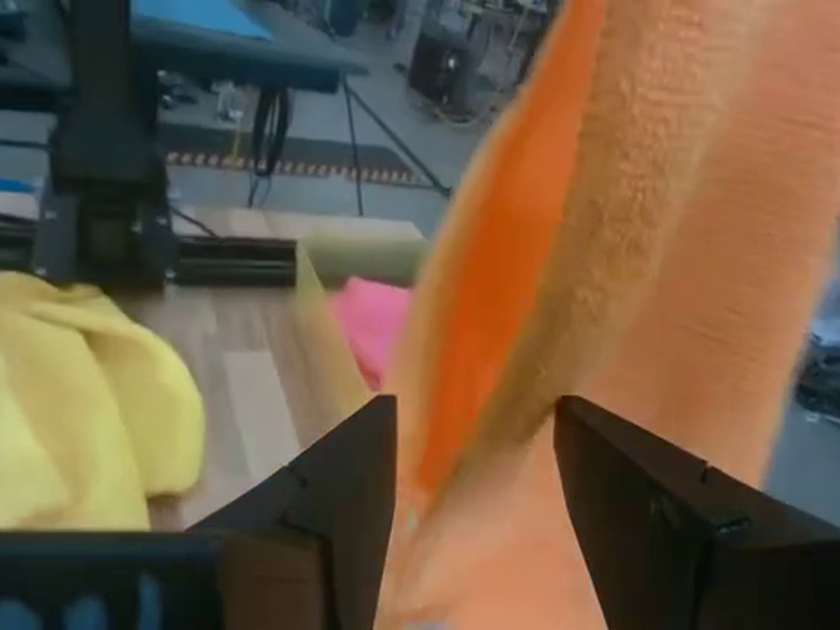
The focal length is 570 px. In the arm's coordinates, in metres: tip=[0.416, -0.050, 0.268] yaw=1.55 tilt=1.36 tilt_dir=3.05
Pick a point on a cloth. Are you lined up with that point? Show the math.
Cloth: pixel (62, 434)
Going straight down, the gripper lands at: (478, 415)
Gap right in the image ≈ -0.182 m
Gap up in the image ≈ 0.195 m (measured in the arm's xy plane; from this camera angle, the point appears below the landing spot)
Image right, in the arm's axes = (cos(yaw), sin(yaw)) = (cos(1.55), sin(1.55)) = (0.021, 1.000)
Image up, in the arm's axes = (-sin(yaw), cos(yaw)) = (-1.000, 0.021)
Move = gap right * image right + gap up * image up = -0.182 * (0.021, 1.000) + 0.195 * (-1.000, 0.021) = (-0.199, -0.178) m
New position = tip + move = (0.416, -0.050) + (-0.199, -0.178) = (0.217, -0.228) m
Distance to move = sqrt((-0.199)^2 + (-0.178)^2) = 0.267 m
Lined up (within 0.02 m)? 0.267 >= 0.02, so no
